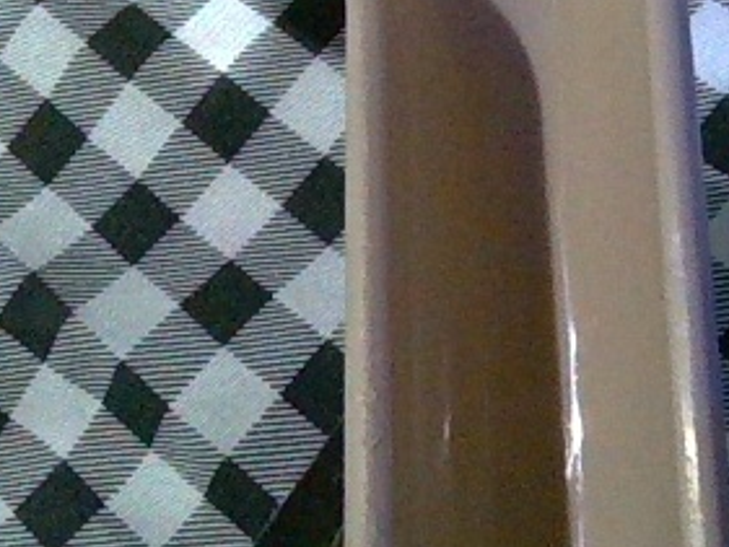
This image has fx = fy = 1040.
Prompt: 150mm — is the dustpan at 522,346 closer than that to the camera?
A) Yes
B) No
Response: A)

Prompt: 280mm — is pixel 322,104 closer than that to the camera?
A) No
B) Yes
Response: B)

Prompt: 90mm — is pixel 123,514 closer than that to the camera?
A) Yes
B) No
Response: B)

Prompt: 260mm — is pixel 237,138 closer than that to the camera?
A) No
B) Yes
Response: B)

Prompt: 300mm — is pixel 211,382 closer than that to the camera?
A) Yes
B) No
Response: A)

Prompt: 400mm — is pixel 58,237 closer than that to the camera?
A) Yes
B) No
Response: A)

